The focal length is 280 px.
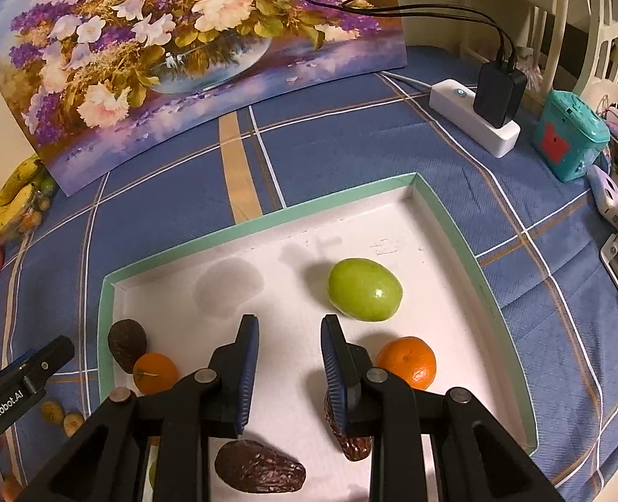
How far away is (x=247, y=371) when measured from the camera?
0.275 ft

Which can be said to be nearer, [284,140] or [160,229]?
[160,229]

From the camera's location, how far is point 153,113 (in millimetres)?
306

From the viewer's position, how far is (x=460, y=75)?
335 mm

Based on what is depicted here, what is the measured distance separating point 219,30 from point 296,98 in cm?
13.8

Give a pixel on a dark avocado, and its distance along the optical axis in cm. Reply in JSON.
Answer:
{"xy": [127, 341], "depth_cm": 17.6}

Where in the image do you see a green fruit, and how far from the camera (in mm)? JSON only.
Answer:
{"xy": [364, 289], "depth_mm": 167}

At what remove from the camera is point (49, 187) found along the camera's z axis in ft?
1.087

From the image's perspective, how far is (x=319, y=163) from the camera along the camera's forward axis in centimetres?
26.3

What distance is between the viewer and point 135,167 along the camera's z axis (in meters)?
0.322

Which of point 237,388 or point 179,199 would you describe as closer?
point 237,388

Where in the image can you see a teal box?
(569, 140)

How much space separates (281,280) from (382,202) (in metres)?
0.105

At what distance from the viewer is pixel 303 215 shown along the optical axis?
21.9 centimetres

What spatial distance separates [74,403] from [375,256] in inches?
12.68

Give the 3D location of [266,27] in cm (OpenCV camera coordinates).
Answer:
(-4.7, -28.1, 26.9)

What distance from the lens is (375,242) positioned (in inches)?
8.60

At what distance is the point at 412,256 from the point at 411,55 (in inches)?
15.48

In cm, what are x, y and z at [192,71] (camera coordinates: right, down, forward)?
(-14.3, -23.1, 28.4)

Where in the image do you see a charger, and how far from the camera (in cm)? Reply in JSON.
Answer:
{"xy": [499, 94], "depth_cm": 19.7}
